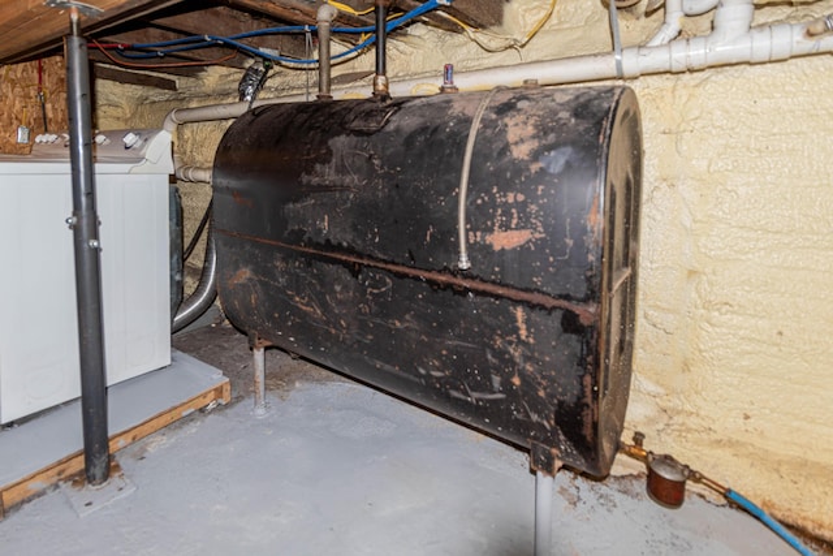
How far into the scene is the appliance control panel at pixel (111, 149), counting from the camera (meters)? Format: JSON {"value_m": 2.4}
